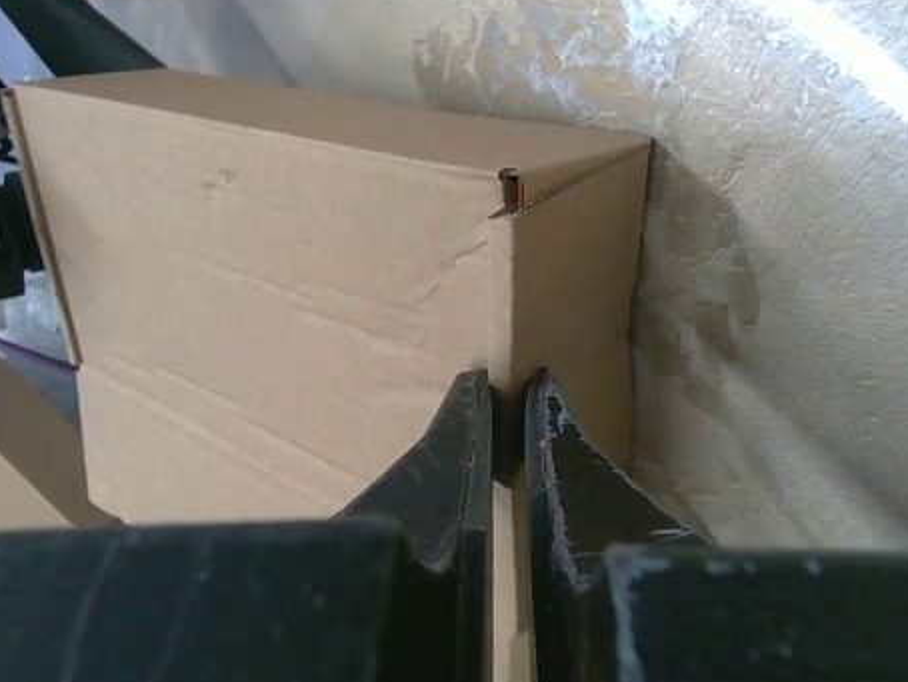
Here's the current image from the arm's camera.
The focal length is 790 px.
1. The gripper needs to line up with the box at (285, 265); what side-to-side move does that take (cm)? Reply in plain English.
5.0cm left, roughly.
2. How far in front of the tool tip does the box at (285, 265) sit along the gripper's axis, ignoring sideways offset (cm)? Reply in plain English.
Approx. 3.2cm.
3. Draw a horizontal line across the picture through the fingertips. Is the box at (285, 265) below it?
No.
